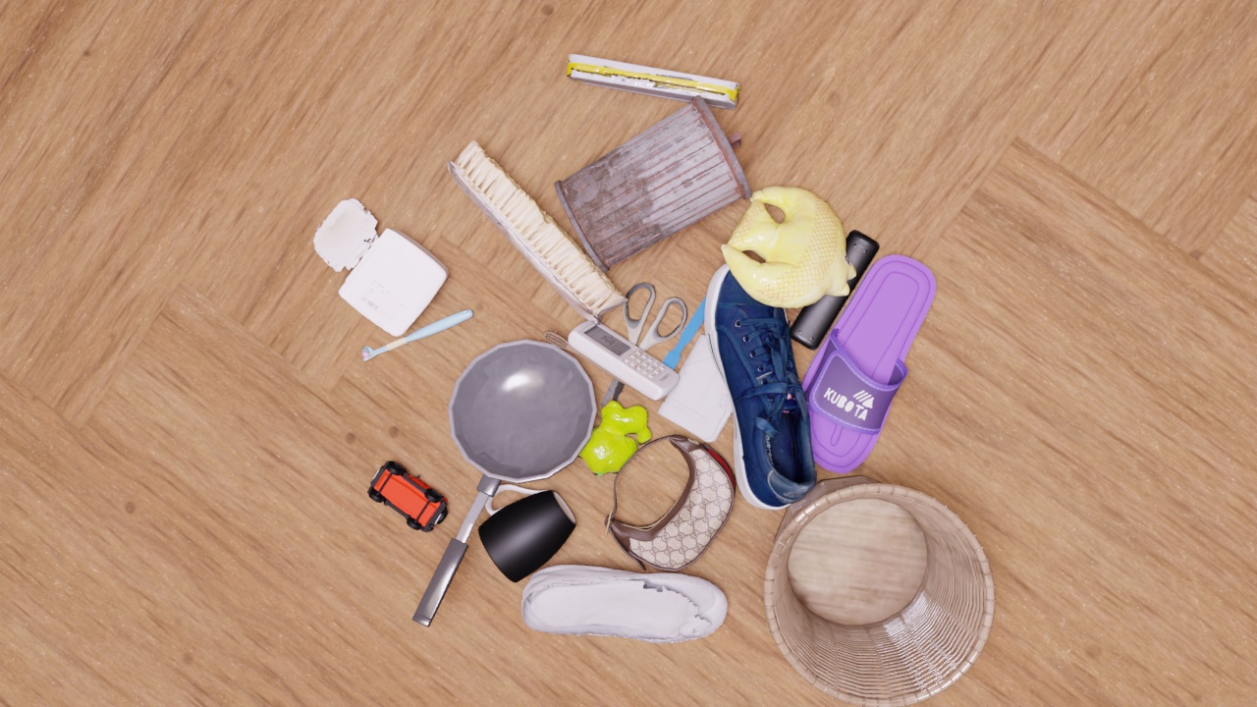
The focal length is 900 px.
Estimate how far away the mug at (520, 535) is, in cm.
110.3
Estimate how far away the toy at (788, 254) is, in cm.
104.1
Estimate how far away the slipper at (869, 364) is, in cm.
104.4
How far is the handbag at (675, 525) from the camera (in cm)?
108.5
